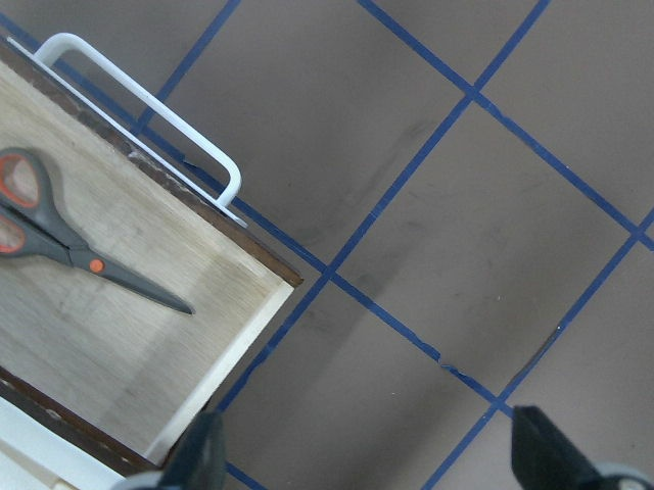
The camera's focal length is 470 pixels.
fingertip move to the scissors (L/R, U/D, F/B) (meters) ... left by 0.24 / up by 0.05 / forward by 0.21
